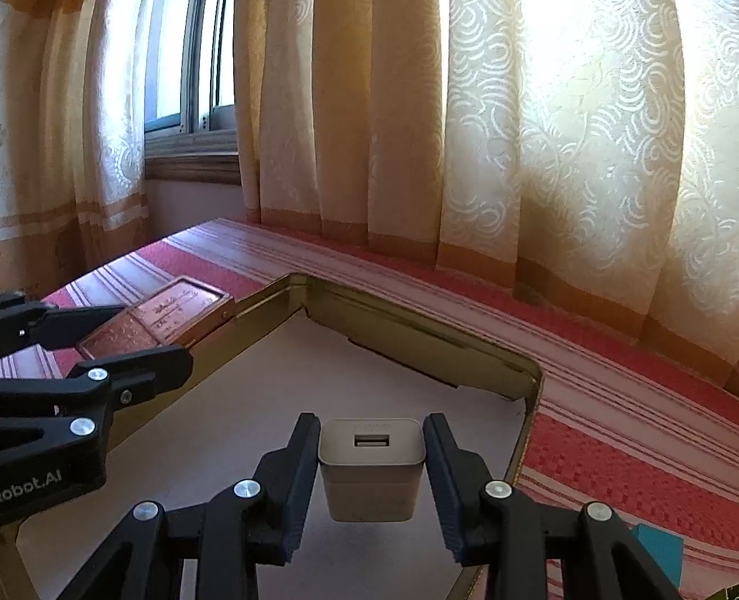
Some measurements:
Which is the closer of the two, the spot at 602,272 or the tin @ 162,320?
tin @ 162,320
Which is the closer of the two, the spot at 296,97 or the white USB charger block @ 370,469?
white USB charger block @ 370,469
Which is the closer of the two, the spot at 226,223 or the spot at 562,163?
spot at 562,163
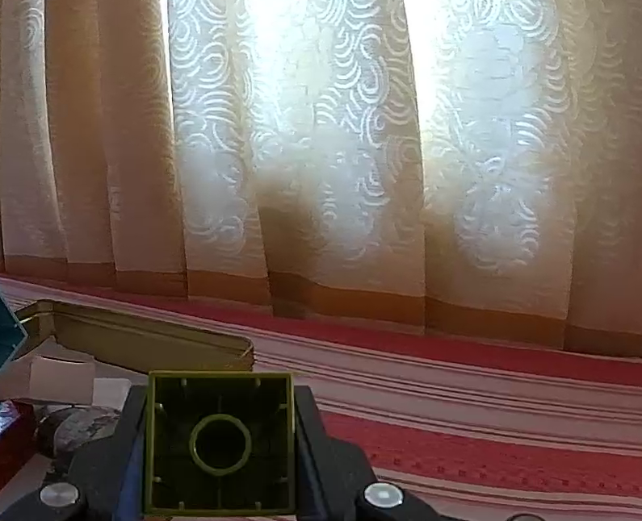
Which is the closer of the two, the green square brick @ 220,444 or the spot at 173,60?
green square brick @ 220,444
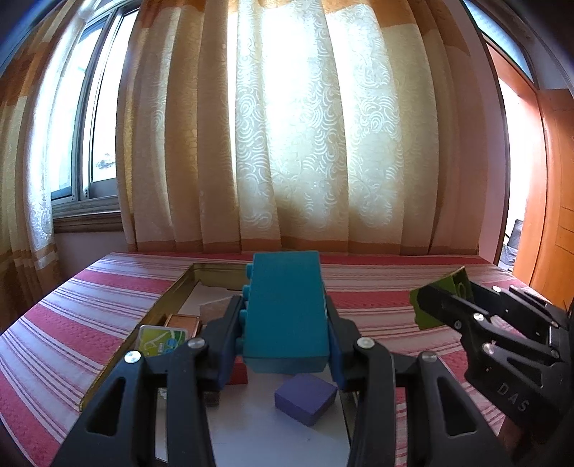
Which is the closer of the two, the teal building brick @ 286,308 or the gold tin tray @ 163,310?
teal building brick
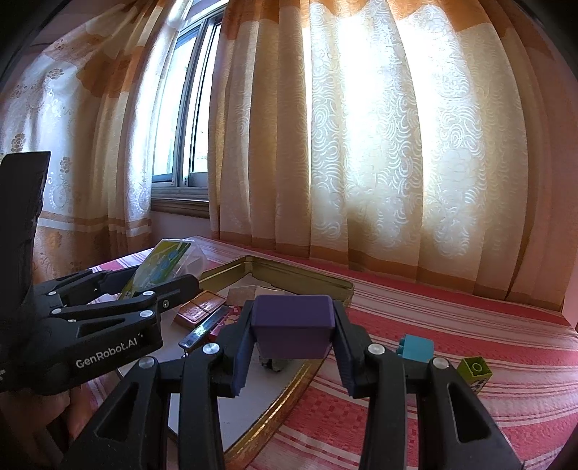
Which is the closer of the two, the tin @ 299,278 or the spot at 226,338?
spot at 226,338
